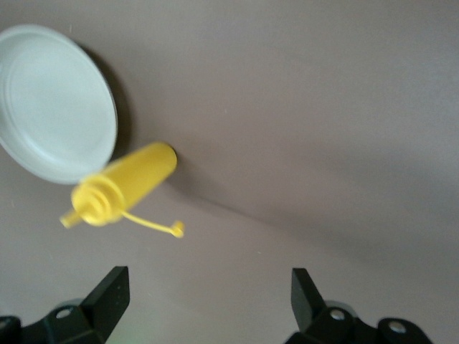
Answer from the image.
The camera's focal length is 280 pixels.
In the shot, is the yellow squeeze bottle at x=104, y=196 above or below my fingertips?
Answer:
above
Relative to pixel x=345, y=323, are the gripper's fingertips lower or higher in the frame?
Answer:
higher
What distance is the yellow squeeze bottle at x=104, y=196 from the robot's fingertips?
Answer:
roughly 5.4 inches
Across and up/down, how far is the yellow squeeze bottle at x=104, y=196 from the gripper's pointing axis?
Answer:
4.0 inches to the left and 1.1 inches up
